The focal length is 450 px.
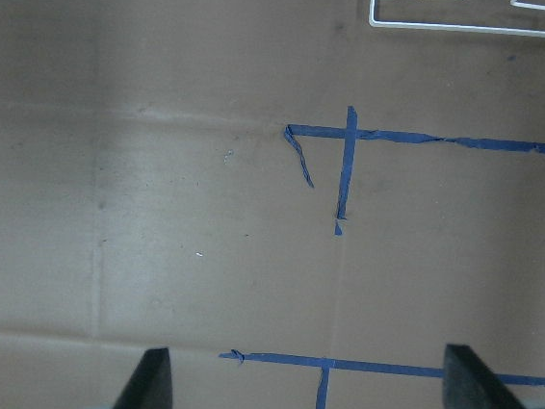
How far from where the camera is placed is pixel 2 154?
0.454 m

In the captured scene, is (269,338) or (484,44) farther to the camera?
(269,338)

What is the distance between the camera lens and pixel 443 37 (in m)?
0.419

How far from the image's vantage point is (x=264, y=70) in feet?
1.411

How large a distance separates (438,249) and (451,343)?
0.102m

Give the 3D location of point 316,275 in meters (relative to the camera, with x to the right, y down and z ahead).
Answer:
(0.045, 0.073, 0.462)

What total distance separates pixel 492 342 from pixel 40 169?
49.7 cm

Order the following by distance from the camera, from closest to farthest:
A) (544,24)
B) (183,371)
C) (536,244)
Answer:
(544,24)
(536,244)
(183,371)

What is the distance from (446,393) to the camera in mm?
145

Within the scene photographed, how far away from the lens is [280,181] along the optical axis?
1.468 feet

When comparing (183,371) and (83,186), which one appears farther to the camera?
(183,371)

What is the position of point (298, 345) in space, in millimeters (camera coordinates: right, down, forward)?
(28, 148, 476)

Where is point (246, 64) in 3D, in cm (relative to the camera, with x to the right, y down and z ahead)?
(-2.6, -13.5, 43.0)

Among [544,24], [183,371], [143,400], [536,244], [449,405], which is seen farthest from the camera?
[183,371]

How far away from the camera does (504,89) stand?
0.425 metres

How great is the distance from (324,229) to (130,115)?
224 mm

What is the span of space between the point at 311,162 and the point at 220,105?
105mm

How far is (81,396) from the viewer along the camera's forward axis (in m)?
0.496

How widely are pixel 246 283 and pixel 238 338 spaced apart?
0.201ft

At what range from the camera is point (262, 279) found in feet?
1.527

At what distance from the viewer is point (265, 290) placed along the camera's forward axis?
467mm

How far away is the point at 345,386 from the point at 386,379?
0.044 metres

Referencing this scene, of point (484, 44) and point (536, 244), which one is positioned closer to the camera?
point (484, 44)
